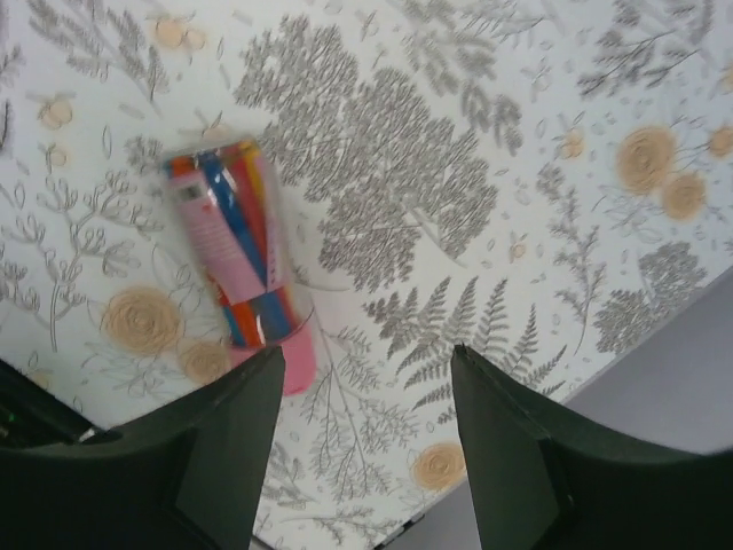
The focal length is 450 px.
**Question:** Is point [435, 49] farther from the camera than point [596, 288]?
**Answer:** no

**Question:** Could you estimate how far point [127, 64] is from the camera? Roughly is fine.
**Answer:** 8 inches

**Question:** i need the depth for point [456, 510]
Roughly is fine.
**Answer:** 14 inches

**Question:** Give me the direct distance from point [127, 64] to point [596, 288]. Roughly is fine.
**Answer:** 12 inches

